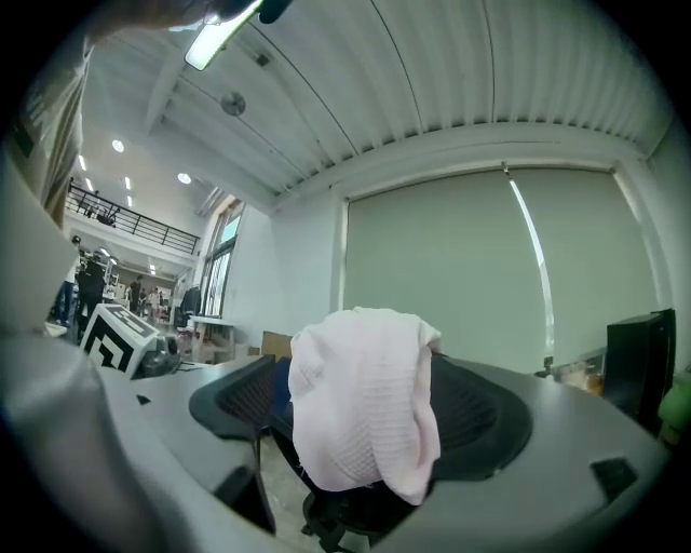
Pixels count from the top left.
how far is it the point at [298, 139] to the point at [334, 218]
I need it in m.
About 0.96 m
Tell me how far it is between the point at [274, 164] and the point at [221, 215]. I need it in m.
About 5.71 m
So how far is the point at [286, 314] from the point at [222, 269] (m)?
About 3.41 m
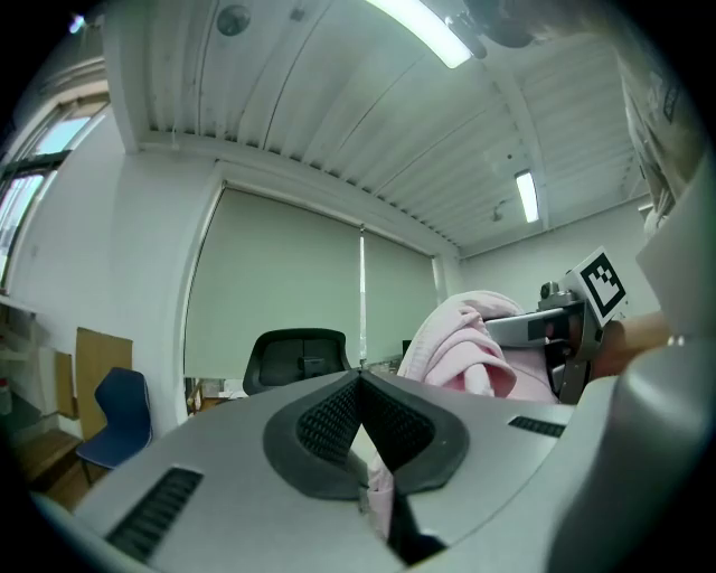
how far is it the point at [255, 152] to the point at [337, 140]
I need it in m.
About 0.85 m
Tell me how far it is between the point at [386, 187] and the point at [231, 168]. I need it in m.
About 1.82 m
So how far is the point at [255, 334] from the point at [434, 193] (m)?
About 2.71 m
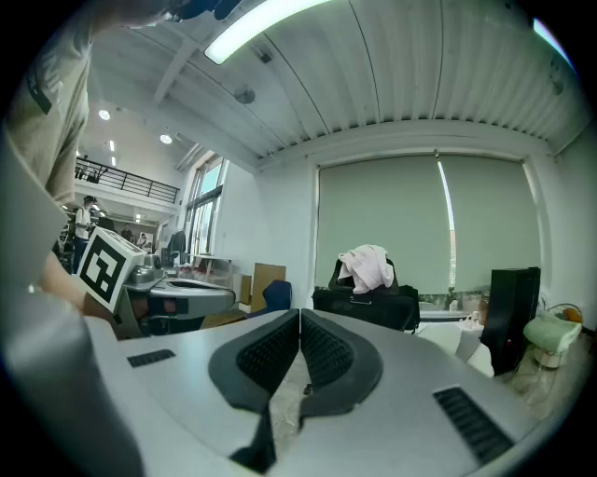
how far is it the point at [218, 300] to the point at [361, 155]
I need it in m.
About 2.25 m
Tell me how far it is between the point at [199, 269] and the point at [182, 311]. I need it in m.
About 2.84 m
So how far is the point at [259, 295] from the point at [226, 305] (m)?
About 2.16 m
